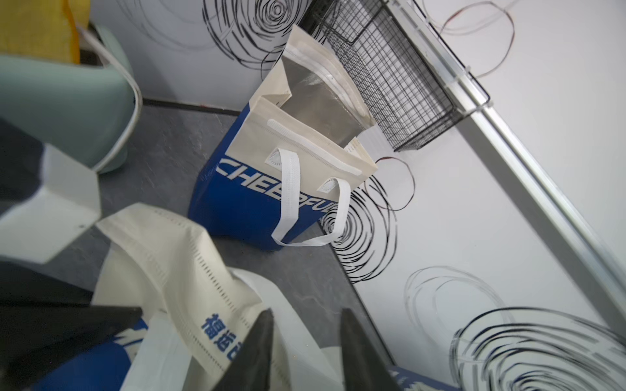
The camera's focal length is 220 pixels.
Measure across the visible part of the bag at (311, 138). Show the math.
Actual size ≈ 30.5 cm
Edges: (246, 242), (350, 78)
Apparent size = √((350 - 246)² + (242 - 78)²) = 194 px
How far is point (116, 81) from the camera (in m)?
0.243
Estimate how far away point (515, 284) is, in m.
0.409
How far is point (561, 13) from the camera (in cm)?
32.6
